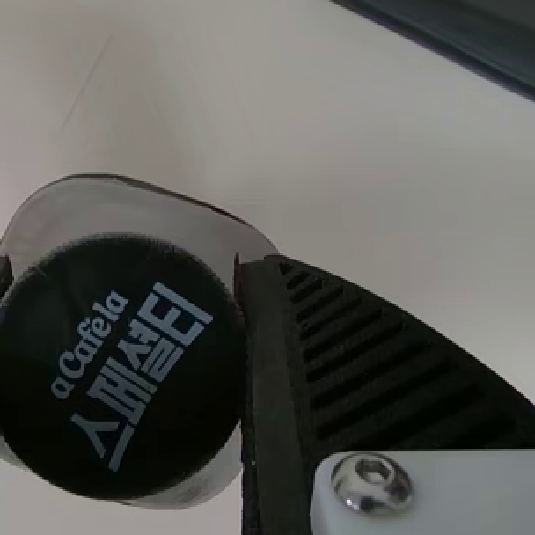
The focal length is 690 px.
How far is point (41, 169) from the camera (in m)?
0.29
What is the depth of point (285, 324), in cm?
9.7
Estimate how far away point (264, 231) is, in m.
0.29
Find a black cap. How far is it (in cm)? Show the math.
Pixel: (117, 338)
Edge pixels: (117, 236), (117, 498)
Size in the image = 498 - 236 = 262 px
Real size ≈ 3.7 cm
Depth = focal length * real size / size in the image = 690 * 3.7 / 262 = 9.7 cm
